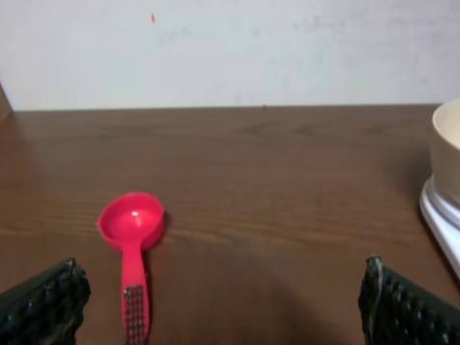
If you faced the camera, which of your ears, right or left, would be farther from the scoop @ (130, 222)?
[A] left [B] right
[A] left
With the camera turning rightward, would whatever is at the centre of the current view leave the shot earlier or later than the scoop @ (130, 222)?
[A] later [B] earlier
[A] later
